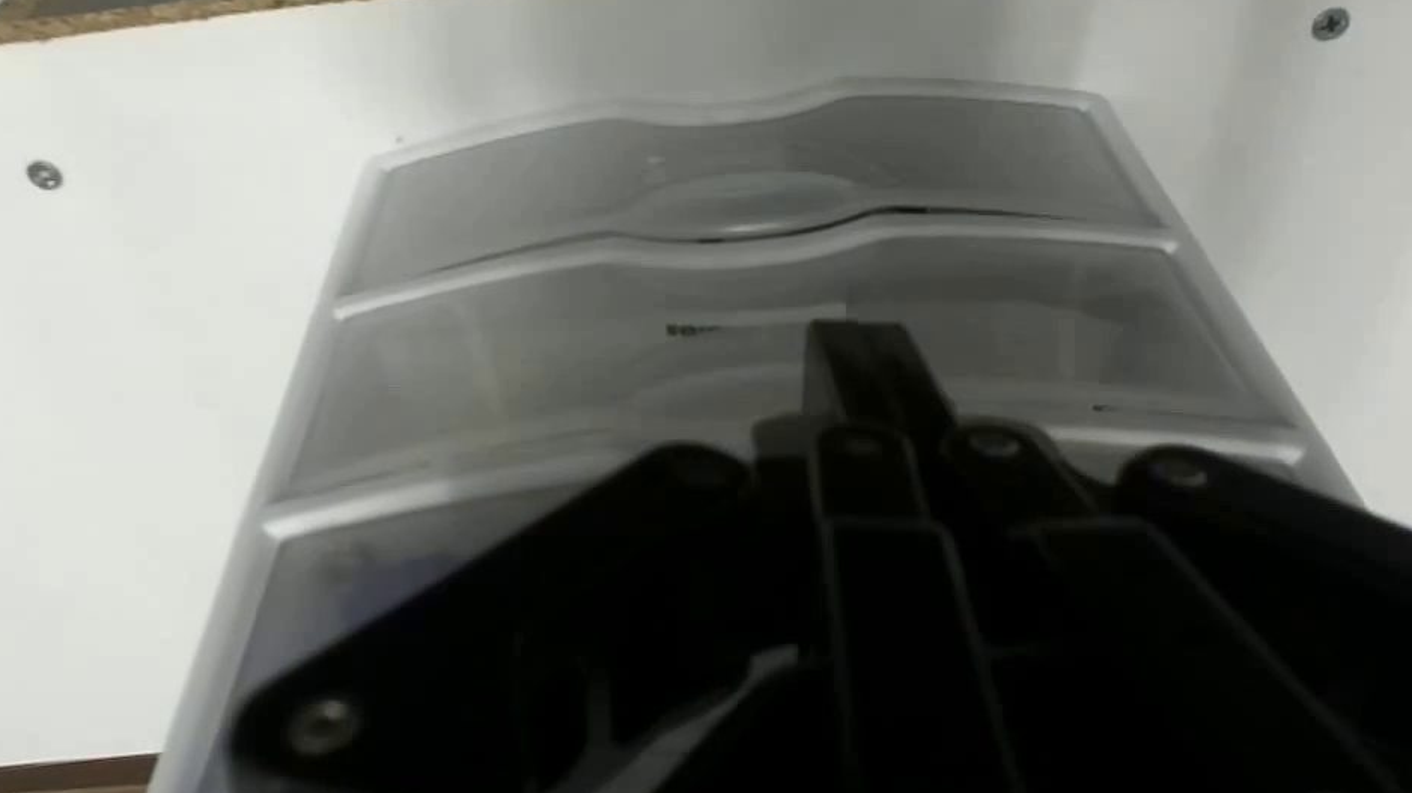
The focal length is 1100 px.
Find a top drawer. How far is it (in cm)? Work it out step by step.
Pixel: (842, 152)
Edge pixels: (370, 206), (1109, 145)
Size in the image = sqrt((1109 - 370)^2 + (206 - 145)^2) = 742 px
Physical size: about 16.2 cm
Distance from the camera = focal length * physical size / size in the image = 1100 * 16.2 / 742 = 24.0 cm
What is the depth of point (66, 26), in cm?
24.2
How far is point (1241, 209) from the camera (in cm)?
27.4
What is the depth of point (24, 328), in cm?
29.2
